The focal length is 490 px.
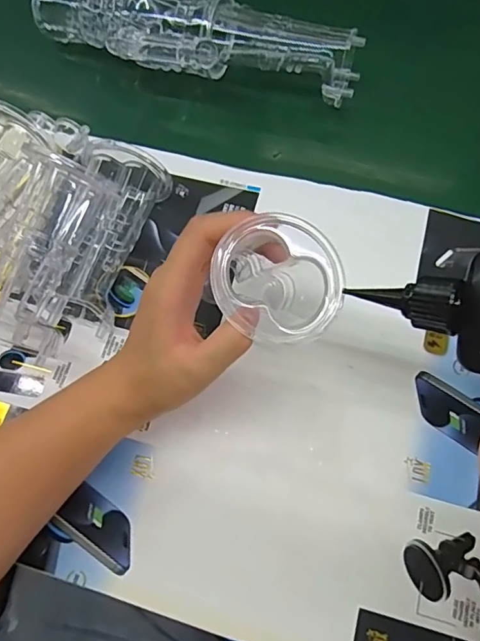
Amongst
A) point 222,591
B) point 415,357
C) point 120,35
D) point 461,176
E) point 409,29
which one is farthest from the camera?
point 461,176

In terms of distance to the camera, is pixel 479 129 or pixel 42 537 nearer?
pixel 42 537

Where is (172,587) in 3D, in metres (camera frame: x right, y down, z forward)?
(-0.044, 0.173, 0.318)

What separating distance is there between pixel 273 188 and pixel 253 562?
286mm

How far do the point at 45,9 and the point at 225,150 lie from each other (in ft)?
0.689

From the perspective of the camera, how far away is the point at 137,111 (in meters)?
0.467

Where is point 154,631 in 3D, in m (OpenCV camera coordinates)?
(-0.076, 0.274, 0.436)

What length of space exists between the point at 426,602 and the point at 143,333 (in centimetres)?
24.8

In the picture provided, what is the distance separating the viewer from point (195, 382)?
26.9 cm

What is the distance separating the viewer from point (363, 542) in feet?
1.075

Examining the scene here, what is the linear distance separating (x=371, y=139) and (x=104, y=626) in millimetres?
642

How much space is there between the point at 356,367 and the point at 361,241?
12.2cm

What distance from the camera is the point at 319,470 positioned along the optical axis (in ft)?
1.112

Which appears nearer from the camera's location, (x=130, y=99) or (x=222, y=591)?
(x=222, y=591)

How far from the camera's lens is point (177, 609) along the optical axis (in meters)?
0.314

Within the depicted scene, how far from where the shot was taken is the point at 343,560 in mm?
324

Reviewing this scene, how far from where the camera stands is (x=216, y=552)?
32.4 cm

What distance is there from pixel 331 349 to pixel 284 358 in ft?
0.123

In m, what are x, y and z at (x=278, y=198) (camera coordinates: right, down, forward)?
(0.033, -0.104, 0.414)

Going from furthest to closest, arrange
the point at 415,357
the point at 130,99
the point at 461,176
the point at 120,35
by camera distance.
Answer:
the point at 461,176 → the point at 130,99 → the point at 120,35 → the point at 415,357

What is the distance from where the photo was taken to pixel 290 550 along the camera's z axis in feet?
1.070

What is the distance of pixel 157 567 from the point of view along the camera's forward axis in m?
0.323

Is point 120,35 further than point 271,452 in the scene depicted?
Yes
